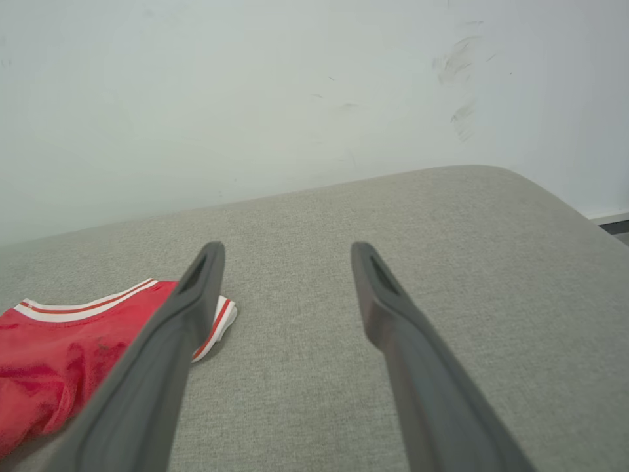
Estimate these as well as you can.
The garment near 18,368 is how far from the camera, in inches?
8.2 inches
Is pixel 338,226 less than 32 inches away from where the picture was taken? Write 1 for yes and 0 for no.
1
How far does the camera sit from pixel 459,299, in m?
0.276 metres
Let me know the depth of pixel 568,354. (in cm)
23.4 centimetres
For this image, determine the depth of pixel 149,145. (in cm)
55.3 centimetres
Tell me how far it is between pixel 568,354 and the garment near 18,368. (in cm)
39.5 centimetres
